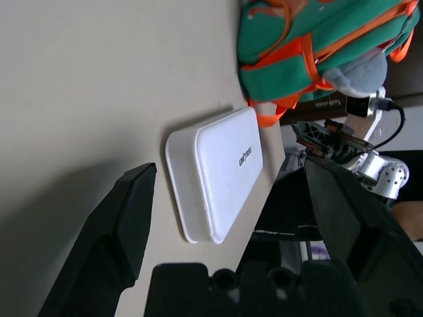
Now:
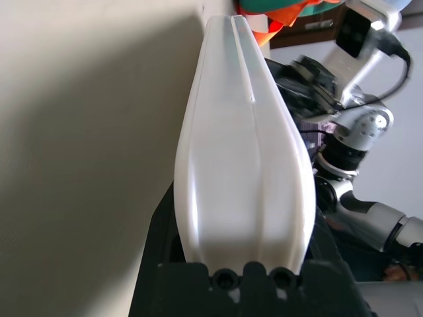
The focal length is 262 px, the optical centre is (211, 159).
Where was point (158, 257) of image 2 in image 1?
on the gripper
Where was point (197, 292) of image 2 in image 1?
on the gripper
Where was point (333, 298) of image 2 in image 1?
on the gripper
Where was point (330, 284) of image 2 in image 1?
on the gripper
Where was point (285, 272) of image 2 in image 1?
on the gripper
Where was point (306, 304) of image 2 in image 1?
on the gripper
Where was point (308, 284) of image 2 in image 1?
on the gripper
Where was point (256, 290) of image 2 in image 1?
on the gripper
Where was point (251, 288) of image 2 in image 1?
on the gripper
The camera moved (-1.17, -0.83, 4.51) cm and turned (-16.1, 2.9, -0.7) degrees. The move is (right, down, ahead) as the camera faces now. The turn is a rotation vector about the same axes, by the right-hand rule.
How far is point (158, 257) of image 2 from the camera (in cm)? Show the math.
In image 1: it moves with the camera, so can't triangulate
Estimated depth ≈ 7.3 cm
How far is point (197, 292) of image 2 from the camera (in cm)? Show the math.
In image 1: it moves with the camera, so can't triangulate
Estimated depth ≈ 5.8 cm
